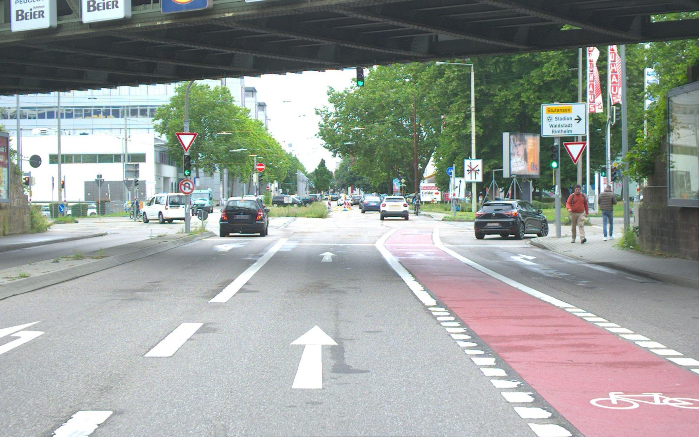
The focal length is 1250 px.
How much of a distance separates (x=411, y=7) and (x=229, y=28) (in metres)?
5.08

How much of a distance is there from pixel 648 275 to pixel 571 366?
603 inches

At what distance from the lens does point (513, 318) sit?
1620 cm

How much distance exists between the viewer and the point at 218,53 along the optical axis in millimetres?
33738

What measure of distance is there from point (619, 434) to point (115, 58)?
28.0 meters

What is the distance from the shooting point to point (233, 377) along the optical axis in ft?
35.0

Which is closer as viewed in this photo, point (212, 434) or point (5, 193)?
point (212, 434)

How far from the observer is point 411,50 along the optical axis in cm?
3132

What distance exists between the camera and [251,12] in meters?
24.3

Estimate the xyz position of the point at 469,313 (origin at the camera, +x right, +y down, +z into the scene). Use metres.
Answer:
(1.65, 1.33, 16.83)

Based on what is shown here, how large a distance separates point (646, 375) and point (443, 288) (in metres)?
10.7

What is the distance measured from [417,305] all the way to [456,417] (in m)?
9.20

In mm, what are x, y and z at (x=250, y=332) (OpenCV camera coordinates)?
(-1105, 1346, 14266)

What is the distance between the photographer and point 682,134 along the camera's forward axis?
99.0 ft

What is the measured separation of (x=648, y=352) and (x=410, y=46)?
19509 mm

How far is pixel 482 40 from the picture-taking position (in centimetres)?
2854

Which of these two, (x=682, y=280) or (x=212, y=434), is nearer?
(x=212, y=434)

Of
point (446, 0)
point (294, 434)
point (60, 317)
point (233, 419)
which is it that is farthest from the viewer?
point (446, 0)

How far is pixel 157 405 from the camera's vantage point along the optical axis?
9227 mm

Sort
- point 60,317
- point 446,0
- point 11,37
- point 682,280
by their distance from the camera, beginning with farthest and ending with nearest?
1. point 11,37
2. point 682,280
3. point 446,0
4. point 60,317

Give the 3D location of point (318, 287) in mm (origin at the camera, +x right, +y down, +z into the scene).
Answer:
(-486, 1244, 21431)

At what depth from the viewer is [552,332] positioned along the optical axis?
14541mm

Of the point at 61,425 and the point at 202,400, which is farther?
the point at 202,400
